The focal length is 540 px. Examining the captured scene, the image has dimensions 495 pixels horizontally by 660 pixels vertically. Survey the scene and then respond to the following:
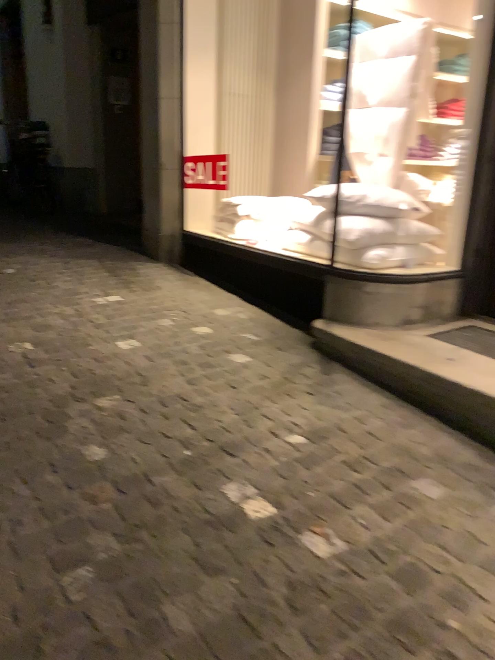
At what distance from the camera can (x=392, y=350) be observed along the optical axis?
8.62 feet

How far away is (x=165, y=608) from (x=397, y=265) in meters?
2.28

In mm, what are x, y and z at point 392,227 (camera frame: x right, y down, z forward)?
(820, -540, 3057)

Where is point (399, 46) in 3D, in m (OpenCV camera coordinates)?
(0.98, -1.77, 3.47)

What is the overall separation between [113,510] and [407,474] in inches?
40.1

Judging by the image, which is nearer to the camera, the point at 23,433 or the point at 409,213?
the point at 23,433

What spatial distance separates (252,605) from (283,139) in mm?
4168

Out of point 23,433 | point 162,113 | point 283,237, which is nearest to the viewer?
point 23,433

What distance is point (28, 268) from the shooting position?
4.18 metres

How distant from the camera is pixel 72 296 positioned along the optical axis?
358 centimetres

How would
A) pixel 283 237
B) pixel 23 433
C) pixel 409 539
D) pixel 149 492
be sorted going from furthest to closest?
1. pixel 283 237
2. pixel 23 433
3. pixel 149 492
4. pixel 409 539

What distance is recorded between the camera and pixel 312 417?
2.29 meters

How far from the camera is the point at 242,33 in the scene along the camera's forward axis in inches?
176

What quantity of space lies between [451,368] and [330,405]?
0.56 m

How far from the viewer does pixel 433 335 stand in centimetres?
284

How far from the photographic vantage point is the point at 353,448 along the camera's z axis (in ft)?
6.79

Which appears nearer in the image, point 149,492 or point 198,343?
point 149,492

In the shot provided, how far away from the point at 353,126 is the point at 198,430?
2701 millimetres

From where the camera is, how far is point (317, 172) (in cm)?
464

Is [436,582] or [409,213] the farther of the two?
[409,213]

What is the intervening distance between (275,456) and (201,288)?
7.08 feet

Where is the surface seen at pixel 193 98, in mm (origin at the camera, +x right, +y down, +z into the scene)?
(-427, -1807, 4359)

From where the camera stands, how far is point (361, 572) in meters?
1.50
